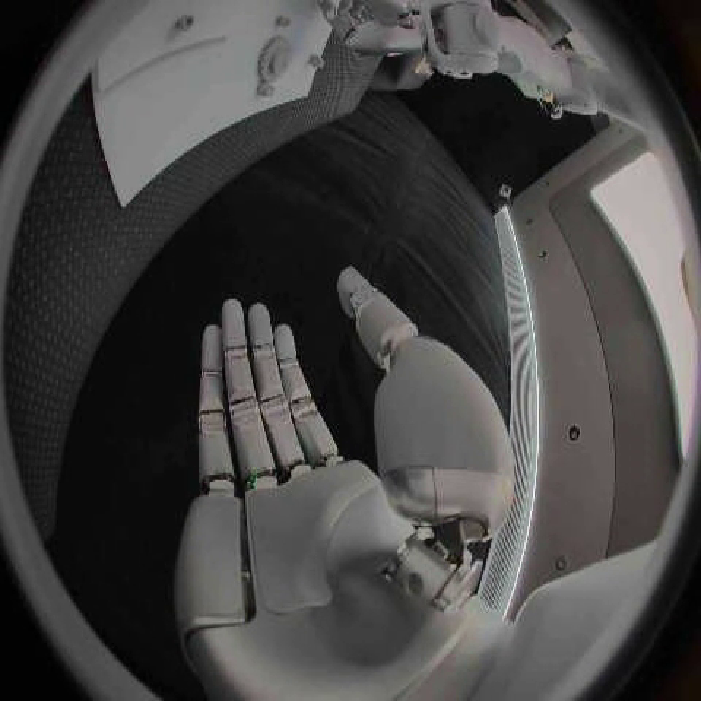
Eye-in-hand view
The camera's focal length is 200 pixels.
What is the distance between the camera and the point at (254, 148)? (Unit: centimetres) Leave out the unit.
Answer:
26.3
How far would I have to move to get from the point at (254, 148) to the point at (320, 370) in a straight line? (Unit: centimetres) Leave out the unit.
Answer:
48.1
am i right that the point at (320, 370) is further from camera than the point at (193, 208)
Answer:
yes
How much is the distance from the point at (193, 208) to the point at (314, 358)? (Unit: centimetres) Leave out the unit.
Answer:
44.1
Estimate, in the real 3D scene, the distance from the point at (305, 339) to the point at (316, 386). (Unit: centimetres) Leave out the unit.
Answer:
11.7
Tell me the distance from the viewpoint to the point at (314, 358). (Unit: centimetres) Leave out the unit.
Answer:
58.6
